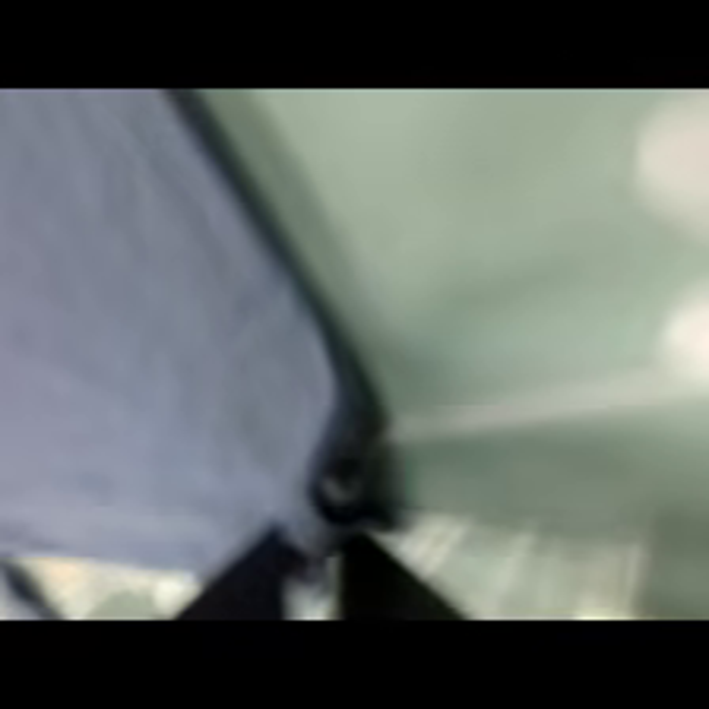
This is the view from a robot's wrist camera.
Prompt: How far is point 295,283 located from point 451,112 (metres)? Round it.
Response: approximately 0.06 m

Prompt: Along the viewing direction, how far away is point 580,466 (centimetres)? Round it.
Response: approximately 13 cm

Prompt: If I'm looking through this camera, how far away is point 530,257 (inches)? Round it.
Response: approximately 4 in

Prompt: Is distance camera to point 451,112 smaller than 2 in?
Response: no

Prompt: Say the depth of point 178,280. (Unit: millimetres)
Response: approximately 181 mm

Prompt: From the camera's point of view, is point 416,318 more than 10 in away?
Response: no

